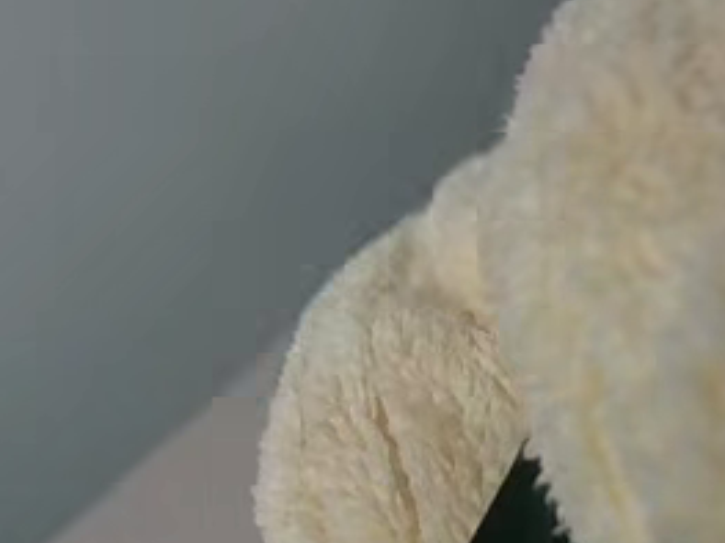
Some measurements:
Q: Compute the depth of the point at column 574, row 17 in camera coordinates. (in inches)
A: 2.8
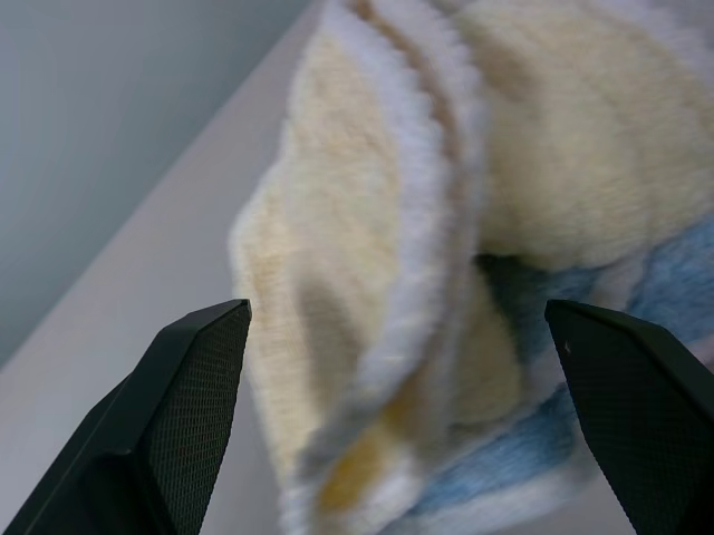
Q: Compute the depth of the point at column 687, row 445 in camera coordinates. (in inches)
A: 2.4
